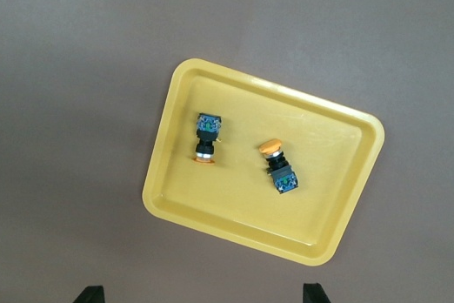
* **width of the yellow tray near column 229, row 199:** 33.1 cm
